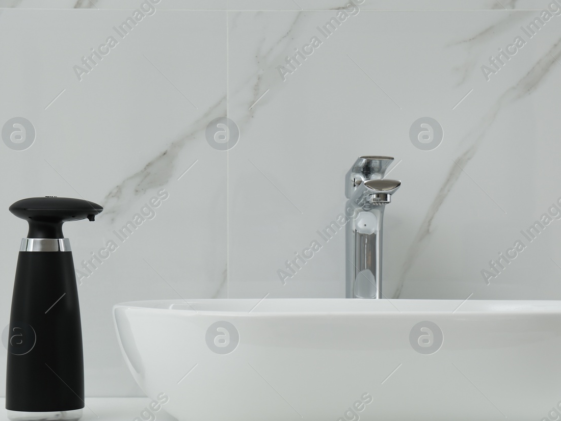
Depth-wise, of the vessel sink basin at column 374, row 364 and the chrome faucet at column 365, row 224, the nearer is the vessel sink basin.
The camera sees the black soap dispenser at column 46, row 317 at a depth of 838 millimetres.
